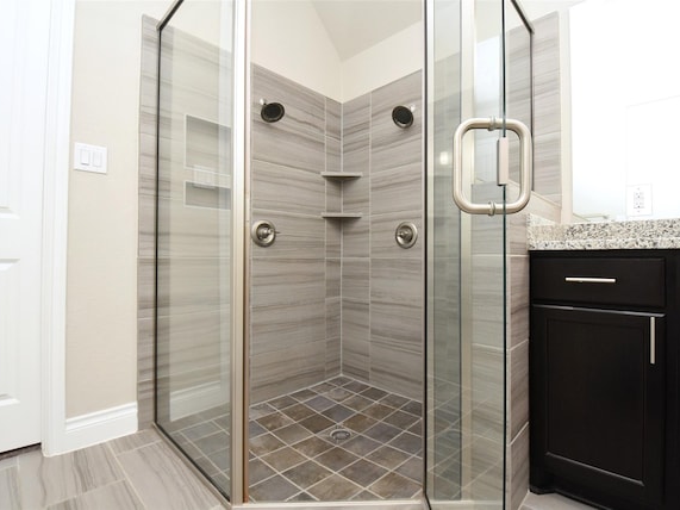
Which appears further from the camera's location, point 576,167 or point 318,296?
point 318,296

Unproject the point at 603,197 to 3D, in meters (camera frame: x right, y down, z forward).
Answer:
(1.21, -0.26, 1.54)

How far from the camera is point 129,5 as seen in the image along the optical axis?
5.22ft

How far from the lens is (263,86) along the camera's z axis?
204 centimetres

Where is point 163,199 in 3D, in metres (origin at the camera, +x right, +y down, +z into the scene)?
(-0.79, -0.25, 1.60)

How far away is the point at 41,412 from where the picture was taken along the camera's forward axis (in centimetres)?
143

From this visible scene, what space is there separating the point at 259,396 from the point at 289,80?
1894 mm

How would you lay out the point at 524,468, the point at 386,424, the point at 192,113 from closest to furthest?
the point at 524,468
the point at 192,113
the point at 386,424

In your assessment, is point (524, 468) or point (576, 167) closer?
point (524, 468)

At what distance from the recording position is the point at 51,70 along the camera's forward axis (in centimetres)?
144

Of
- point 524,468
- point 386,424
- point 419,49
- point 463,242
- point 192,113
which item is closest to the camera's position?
point 463,242

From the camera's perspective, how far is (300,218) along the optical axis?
219 centimetres

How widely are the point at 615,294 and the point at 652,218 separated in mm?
620

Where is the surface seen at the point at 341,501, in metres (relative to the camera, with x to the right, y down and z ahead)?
(0.01, 0.80, 1.12)

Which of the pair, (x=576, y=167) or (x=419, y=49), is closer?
(x=576, y=167)

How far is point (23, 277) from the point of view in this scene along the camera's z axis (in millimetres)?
1419

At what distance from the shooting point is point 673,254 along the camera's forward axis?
0.97 metres

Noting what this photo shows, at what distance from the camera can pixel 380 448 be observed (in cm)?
144

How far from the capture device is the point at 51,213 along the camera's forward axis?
142 centimetres

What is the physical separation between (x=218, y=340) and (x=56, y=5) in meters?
1.51

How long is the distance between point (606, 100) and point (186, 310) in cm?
206

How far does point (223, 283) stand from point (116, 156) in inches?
34.5

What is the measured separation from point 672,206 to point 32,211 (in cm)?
258
